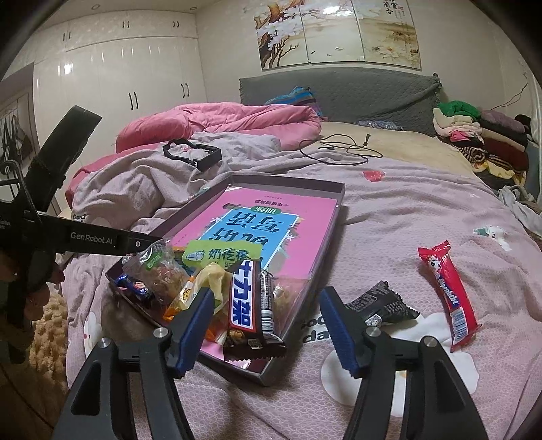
The depth of the spot at x=263, y=71 minus the depth of the spot at x=181, y=114 comes out to 46.3in.
The camera is separated from the spot at x=443, y=286 by 5.3in.
Between the spot at x=394, y=89 and the spot at x=177, y=137, the one that comes first in depth is the spot at x=177, y=137.
